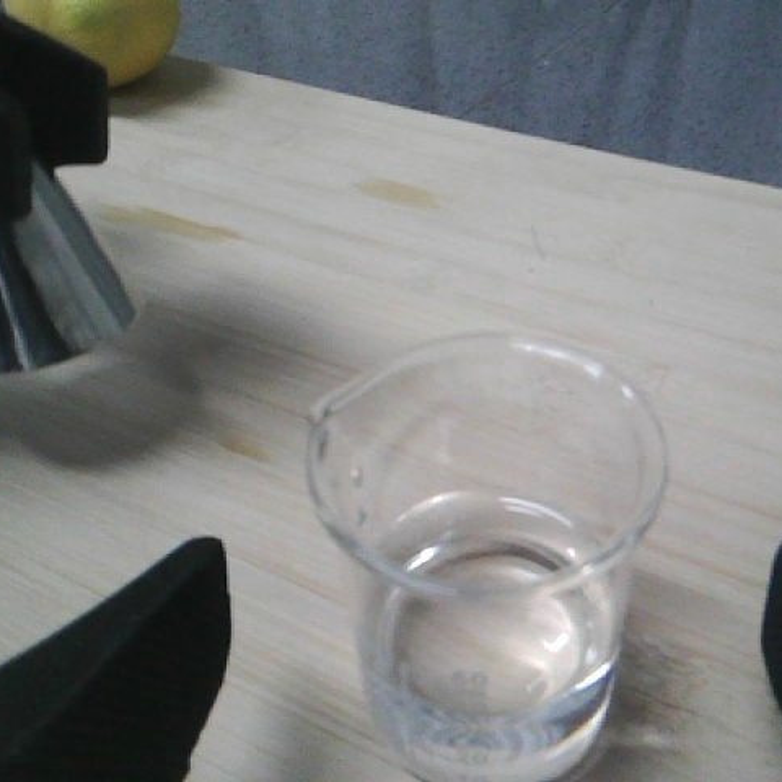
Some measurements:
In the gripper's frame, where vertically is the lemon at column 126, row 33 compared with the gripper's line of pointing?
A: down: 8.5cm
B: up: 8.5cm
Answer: B
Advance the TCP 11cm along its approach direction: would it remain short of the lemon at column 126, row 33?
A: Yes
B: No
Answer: A
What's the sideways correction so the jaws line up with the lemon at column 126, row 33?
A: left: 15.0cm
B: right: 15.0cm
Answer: A
